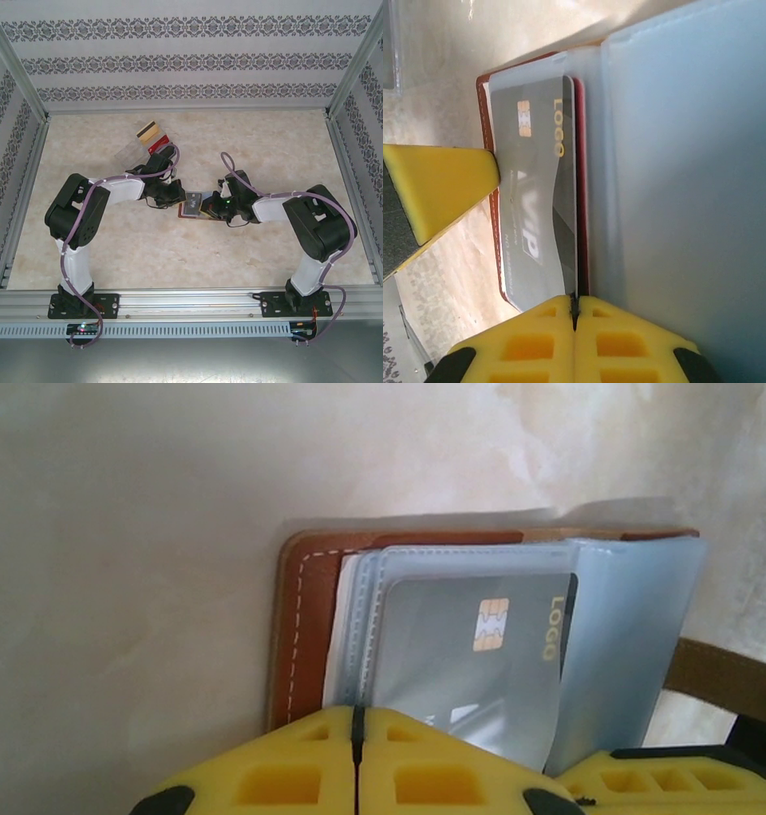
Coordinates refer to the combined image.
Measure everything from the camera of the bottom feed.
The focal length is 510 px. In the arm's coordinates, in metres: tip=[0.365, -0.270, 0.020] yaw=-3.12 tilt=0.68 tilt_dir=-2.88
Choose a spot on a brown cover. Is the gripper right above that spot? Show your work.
Brown cover: pixel (294, 621)
Going straight down, the gripper lands at: (337, 716)
Gap right in the picture ≈ -0.010 m
Gap up in the picture ≈ 0.024 m
Picture right, in the arm's axes = (cos(yaw), sin(yaw)) = (cos(-3.12), sin(-3.12)) = (-1.000, -0.022)
Picture up, in the arm's axes = (-sin(yaw), cos(yaw)) = (0.022, -1.000)
Move = gap right × picture right + gap up × picture up = -0.010 × (-1.000, -0.022) + 0.024 × (0.022, -1.000) = (0.011, -0.024) m
Target = tip + move = (0.365, -0.270) + (0.011, -0.024) = (0.376, -0.294) m
Length of the move = √(0.011² + (-0.024)²) = 0.026 m
Lined up (within 0.02 m)? 0.026 ≥ 0.02, so no
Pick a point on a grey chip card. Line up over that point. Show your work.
Grey chip card: pixel (473, 654)
Going straight down, the gripper lands at: (337, 716)
Gap right in the picture ≈ 0.029 m
Gap up in the picture ≈ 0.007 m
Picture right, in the arm's axes = (cos(yaw), sin(yaw)) = (cos(-3.12), sin(-3.12)) = (-1.000, -0.022)
Picture up, in the arm's axes = (-sin(yaw), cos(yaw)) = (0.022, -1.000)
Move = gap right × picture right + gap up × picture up = 0.029 × (-1.000, -0.022) + 0.007 × (0.022, -1.000) = (-0.029, -0.008) m
Target = tip + move = (0.365, -0.270) + (-0.029, -0.008) = (0.336, -0.278) m
Length of the move = √((-0.029)² + (-0.008)²) = 0.030 m
Already lined up (within 0.02 m)? 0.030 ≥ 0.02, so no
